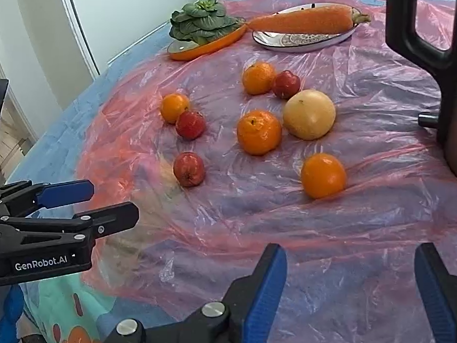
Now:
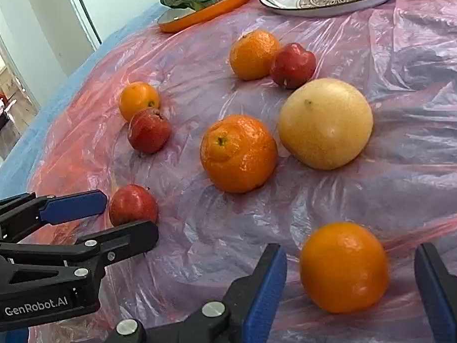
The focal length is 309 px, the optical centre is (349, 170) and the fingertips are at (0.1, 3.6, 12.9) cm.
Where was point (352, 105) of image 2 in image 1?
[325, 104]
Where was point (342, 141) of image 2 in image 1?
[320, 123]
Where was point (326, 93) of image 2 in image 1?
[310, 96]
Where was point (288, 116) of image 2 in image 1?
[288, 110]
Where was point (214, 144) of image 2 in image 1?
[248, 124]
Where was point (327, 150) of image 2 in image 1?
[311, 127]
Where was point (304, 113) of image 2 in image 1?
[299, 107]
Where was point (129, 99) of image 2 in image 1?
[170, 105]
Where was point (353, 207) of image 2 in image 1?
[326, 154]
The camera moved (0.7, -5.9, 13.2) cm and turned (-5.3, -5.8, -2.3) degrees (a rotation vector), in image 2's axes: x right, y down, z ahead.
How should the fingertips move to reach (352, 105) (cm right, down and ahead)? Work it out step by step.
Same point in image 1: (325, 104)
Lens distortion: small
Without the rotation = (325, 104) rotated by (5.3, 5.8, 2.3) degrees = (359, 73)
Shift in y = 73 − 105 = -32 px
Pixels from centre = 73 − 170 = -97 px
Depth = (focal length × move down − pixels from centre × move ahead) ÷ shift = (309 × (-5.9) − (-97) × 13.2) ÷ (-32) = (-1823.1 − (-1280.4)) ÷ (-32) = -542.7 ÷ (-32) = 17.0 cm
Right of the camera = (x − centre x) × depth ÷ focal length = (352 − 349) × 17.0 ÷ 309 = 0.2 cm
Down from the camera = (y − centre y) × depth ÷ focal length = (105 − 170) × 17.0 ÷ 309 = -3.6 cm
From the fingertips = (right, down, depth) − fingertips = (0.2, -3.6, 17.0) − (0.1, 3.6, 12.9) = (0.1, -7.2, 4.1) cm
Would closing now pinch that exact spot? no
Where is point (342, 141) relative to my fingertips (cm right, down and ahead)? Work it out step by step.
Same point in image 1: (320, 123)
Lens distortion: small
Without the rotation = (320, 123) rotated by (5.3, 5.8, 2.3) degrees = (354, 93)
Shift in y = 93 − 141 = -48 px
Pixels from centre = 93 − 170 = -77 px
Depth = (focal length × move down − pixels from centre × move ahead) ÷ shift = (309 × (-5.9) − (-77) × 13.2) ÷ (-48) = (-1823.1 − (-1016.4)) ÷ (-48) = -806.7 ÷ (-48) = 16.8 cm
Right of the camera = (x − centre x) × depth ÷ focal length = (342 − 349) × 16.8 ÷ 309 = -0.4 cm
Down from the camera = (y − centre y) × depth ÷ focal length = (141 − 170) × 16.8 ÷ 309 = -1.6 cm
From the fingertips = (right, down, depth) − fingertips = (-0.4, -1.6, 16.8) − (0.1, 3.6, 12.9) = (-0.5, -5.2, 3.9) cm
Would closing now pinch that exact spot? no
